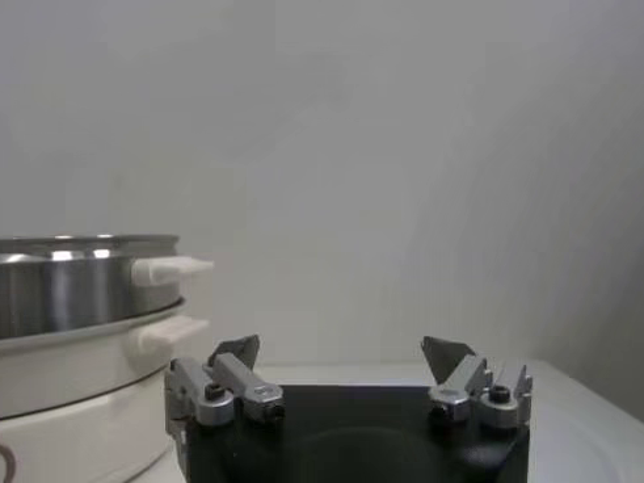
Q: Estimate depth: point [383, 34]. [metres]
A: 0.689 m, roughly.
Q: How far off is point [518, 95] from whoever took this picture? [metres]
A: Depth: 0.678 m.
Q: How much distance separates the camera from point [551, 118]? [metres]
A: The camera is 0.676 m from point [551, 118].
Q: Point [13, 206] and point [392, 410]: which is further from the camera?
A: Point [13, 206], I'd say.
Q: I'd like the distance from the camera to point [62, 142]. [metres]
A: Approximately 0.733 m.
